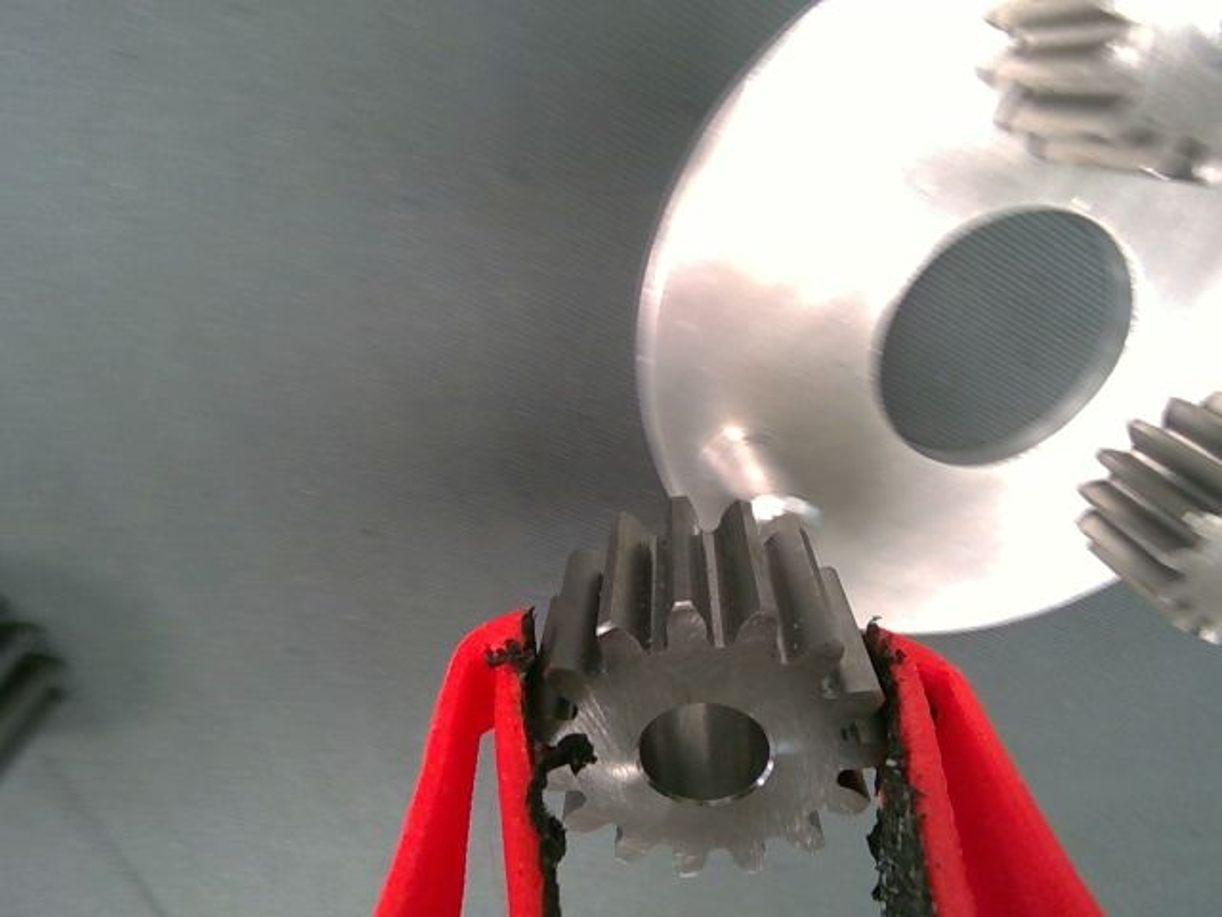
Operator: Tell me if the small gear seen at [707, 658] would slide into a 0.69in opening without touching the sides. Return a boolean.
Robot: false
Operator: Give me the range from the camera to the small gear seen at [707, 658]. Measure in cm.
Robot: ~7.8cm
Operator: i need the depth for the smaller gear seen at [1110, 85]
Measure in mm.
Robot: ~104mm
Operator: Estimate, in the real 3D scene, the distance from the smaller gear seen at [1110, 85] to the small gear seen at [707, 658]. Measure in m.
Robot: ~0.099m
